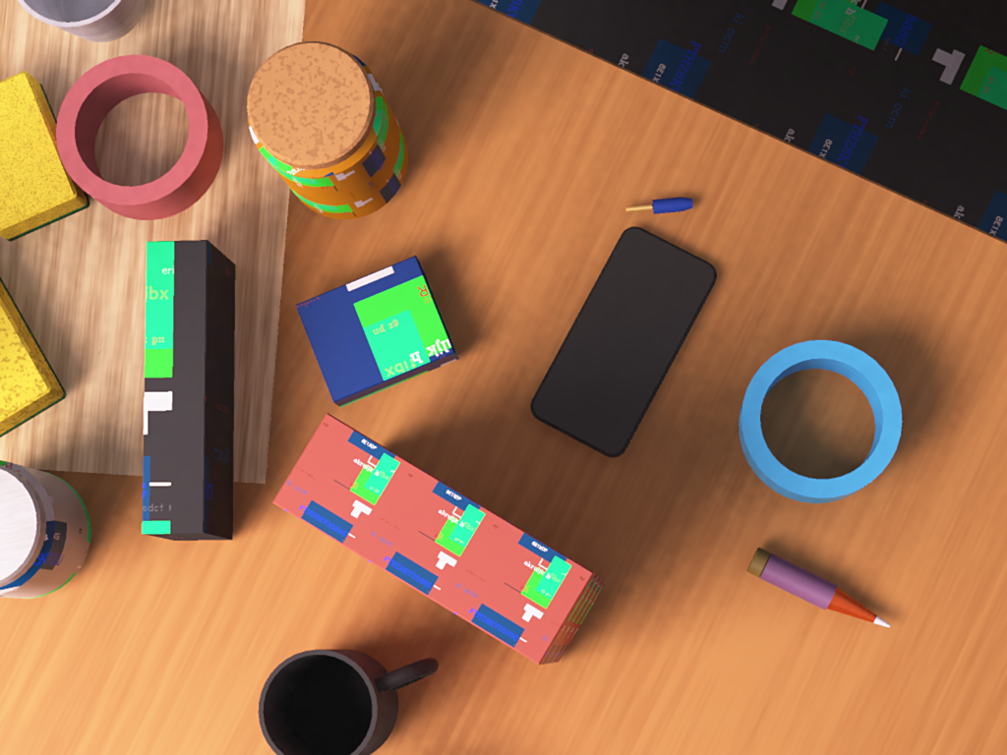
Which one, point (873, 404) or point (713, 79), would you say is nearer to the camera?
point (873, 404)

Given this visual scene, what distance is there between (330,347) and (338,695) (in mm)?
225

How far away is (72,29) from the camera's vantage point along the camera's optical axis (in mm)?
1331

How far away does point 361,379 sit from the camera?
51.93 inches

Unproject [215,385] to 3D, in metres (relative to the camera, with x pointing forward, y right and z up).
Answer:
(1.298, -0.183, -0.005)

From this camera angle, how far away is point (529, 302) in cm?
134.7

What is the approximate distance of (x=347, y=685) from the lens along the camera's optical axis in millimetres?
1320

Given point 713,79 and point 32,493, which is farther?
point 713,79

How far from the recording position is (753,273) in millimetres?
1338

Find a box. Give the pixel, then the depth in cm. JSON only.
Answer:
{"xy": [189, 391], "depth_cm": 126.9}

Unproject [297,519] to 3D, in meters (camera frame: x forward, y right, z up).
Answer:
(1.341, -0.135, -0.093)

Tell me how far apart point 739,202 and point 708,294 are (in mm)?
66

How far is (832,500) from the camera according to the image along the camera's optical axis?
1.305 metres

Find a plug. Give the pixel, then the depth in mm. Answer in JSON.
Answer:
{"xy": [664, 205], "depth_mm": 1339}

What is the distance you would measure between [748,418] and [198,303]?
13.83 inches

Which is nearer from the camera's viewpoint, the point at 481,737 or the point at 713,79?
the point at 481,737

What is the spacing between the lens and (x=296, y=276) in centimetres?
136.2

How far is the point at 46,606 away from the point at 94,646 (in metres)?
0.042

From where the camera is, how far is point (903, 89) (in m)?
2.040
